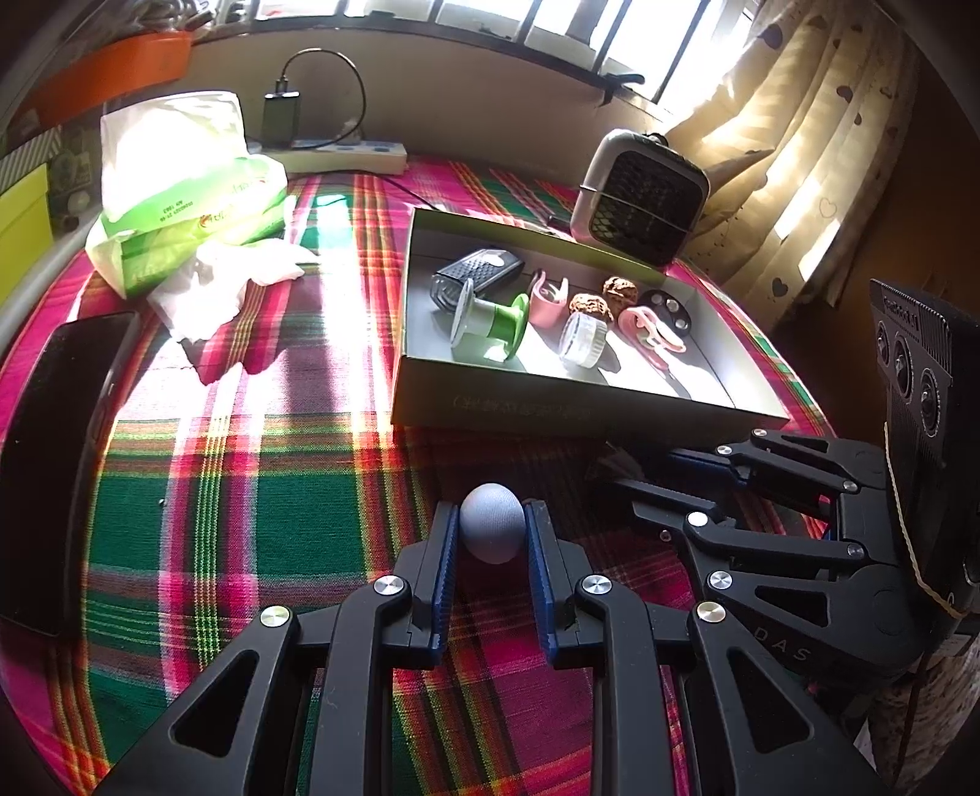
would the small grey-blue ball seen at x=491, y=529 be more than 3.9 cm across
No.
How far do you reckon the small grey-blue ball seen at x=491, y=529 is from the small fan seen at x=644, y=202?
32.2 cm.
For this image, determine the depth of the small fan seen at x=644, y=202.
28.4 cm.
